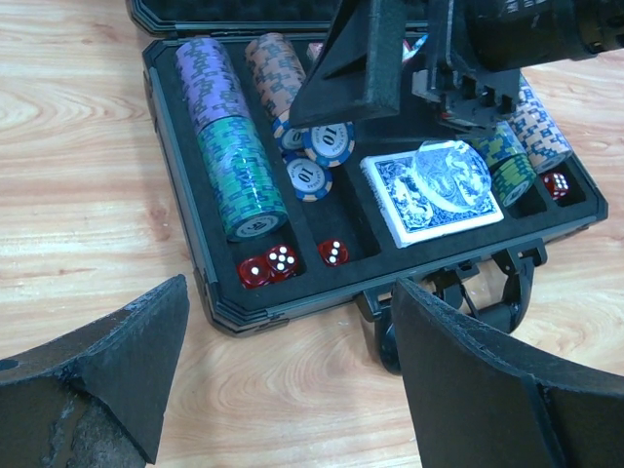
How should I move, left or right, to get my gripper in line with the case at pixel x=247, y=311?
Left
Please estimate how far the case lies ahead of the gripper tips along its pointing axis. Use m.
0.032 m
